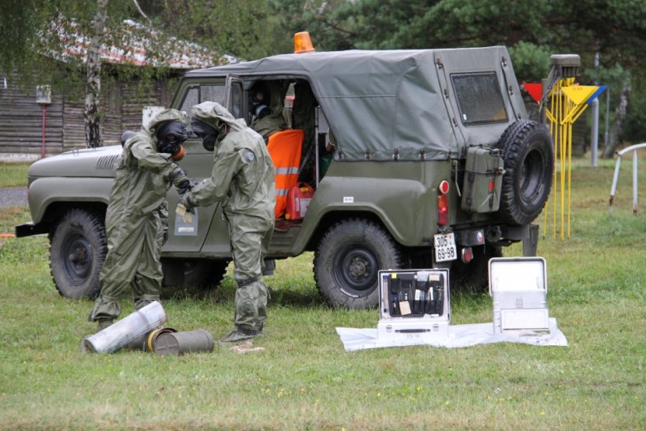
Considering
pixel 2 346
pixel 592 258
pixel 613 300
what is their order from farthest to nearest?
pixel 592 258, pixel 613 300, pixel 2 346

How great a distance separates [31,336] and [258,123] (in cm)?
361

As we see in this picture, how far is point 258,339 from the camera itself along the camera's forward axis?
1614 cm

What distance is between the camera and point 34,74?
153 feet

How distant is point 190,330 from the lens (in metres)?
17.3

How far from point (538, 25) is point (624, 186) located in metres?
4.34

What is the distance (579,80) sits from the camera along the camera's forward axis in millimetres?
51844

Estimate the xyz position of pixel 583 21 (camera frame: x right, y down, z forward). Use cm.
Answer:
(566, -422, 4619)

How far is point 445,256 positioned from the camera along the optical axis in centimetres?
1756

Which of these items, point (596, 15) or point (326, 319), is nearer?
point (326, 319)

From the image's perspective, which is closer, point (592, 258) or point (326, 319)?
point (326, 319)

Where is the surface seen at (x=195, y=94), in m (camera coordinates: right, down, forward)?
(-1.17, -1.11, 19.48)

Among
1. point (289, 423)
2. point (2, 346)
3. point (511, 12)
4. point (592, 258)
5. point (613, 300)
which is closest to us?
point (289, 423)

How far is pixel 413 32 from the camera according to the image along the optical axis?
4438 cm

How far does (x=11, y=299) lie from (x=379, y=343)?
6335mm

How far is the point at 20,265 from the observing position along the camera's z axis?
2580 centimetres

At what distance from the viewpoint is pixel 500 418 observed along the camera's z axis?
11140 mm

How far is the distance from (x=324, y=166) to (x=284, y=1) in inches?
1295

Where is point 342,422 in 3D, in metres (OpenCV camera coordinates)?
(0.10, 1.07, 11.02)

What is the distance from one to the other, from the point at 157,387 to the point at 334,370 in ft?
4.91

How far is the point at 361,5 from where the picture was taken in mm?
46876

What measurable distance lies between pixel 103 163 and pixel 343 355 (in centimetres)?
556
